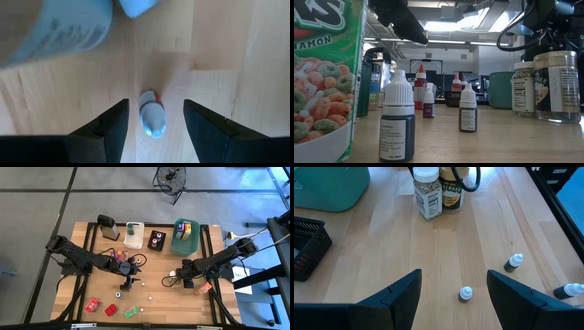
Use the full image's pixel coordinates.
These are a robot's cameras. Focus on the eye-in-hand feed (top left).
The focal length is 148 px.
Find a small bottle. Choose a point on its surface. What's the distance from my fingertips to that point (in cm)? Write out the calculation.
Where the fingertips would meet: pixel (158, 105), depth: about 10.9 cm
Small bottle: pixel (152, 113), depth: about 9.9 cm
Ahead = object depth - fingertip depth = 9.9 - 10.9 = -1.0 cm
Right of the fingertips: about -0.5 cm
Down from the fingertips: about 0.4 cm
Straight-line distance = sqrt(ahead^2 + right^2 + down^2) = sqrt((-1.0)^2 + (-0.5)^2 + 0.4^2) = 1.2 cm
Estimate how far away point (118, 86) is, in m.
0.127
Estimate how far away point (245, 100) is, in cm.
13.6
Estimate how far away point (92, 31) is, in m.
0.078
